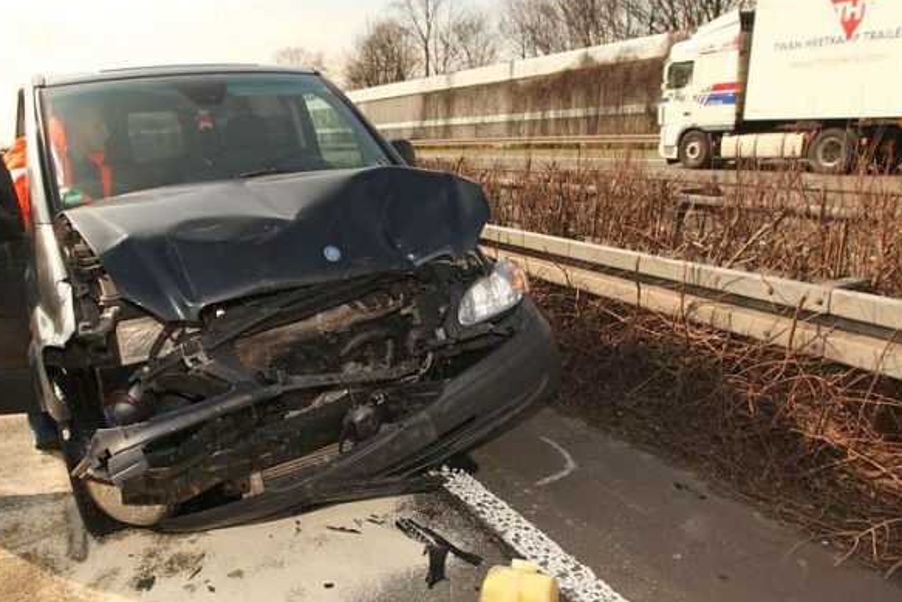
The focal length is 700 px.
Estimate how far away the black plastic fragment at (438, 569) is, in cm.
286.9
